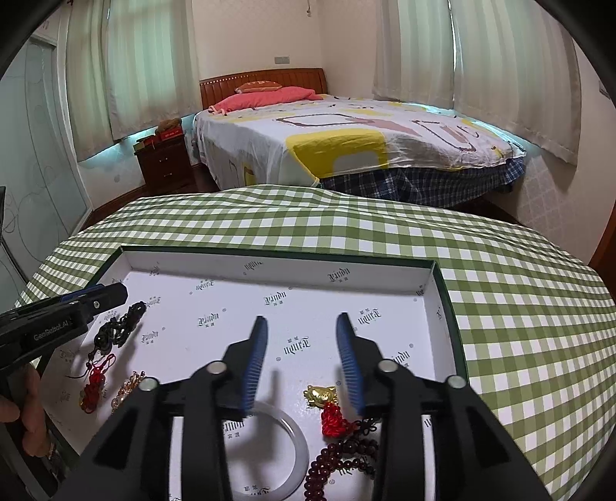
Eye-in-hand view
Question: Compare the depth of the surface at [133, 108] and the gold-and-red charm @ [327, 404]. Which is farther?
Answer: The surface at [133, 108].

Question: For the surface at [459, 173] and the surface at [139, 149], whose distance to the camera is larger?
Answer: The surface at [139, 149].

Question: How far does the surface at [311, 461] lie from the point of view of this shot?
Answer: 0.098m.

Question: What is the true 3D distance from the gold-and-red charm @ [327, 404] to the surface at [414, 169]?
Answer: 0.550m.

